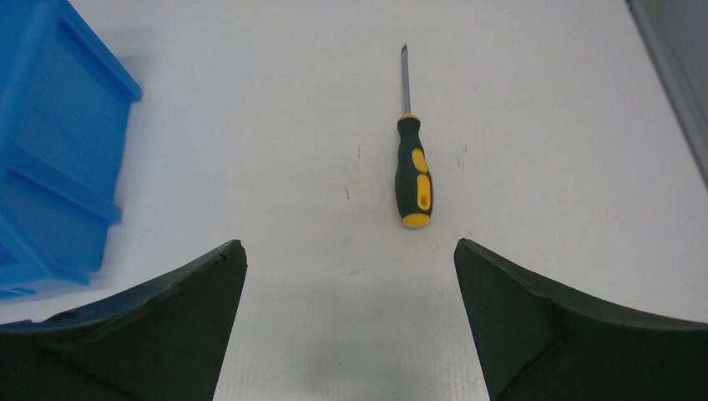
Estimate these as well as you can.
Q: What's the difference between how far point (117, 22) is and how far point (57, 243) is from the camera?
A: 17.2 cm.
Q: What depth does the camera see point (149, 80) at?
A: 37.7 cm.
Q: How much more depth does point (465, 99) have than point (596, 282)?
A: 7.5 cm.
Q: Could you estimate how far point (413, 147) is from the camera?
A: 29.6 cm.
